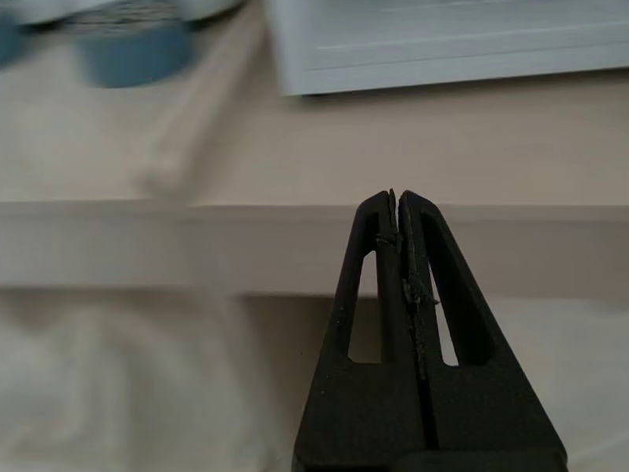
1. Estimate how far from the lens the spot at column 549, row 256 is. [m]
Maybe 0.344 m.
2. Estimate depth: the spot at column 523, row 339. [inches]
The depth is 22.0 in.
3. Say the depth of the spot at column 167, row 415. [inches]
I'd say 28.5 in.
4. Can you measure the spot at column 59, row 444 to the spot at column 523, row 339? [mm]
Around 679 mm.
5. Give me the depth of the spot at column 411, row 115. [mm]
408 mm.
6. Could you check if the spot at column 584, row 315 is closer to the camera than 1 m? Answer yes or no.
yes
